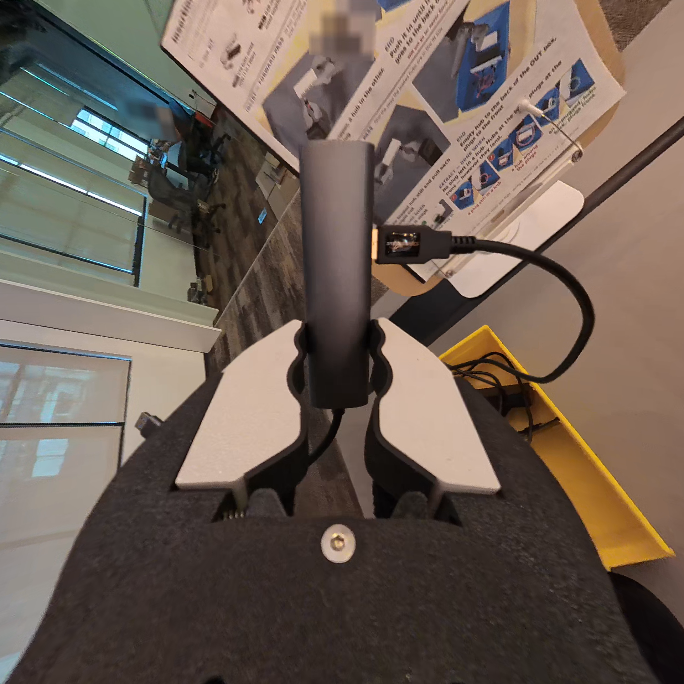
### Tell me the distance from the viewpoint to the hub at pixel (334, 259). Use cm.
11.1 cm

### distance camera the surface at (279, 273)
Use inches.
102.9 in

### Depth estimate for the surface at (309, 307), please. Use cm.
12.0 cm

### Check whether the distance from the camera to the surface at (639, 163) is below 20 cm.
No

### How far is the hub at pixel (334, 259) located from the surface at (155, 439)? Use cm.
8.1 cm

